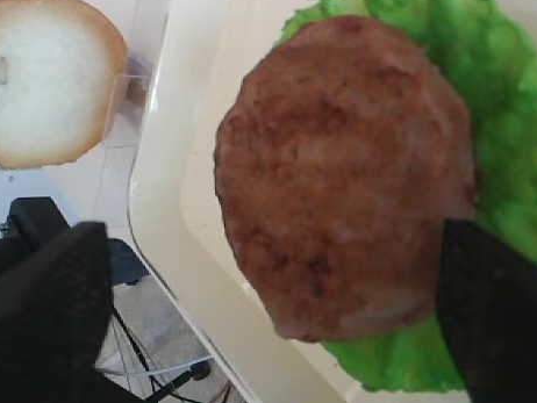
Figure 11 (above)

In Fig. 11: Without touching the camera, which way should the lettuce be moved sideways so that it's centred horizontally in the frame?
Left.

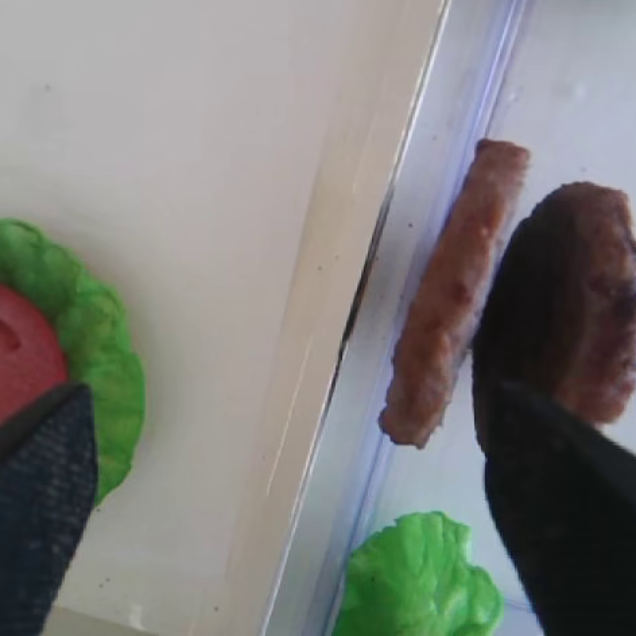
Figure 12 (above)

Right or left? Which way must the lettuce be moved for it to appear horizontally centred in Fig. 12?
Right.

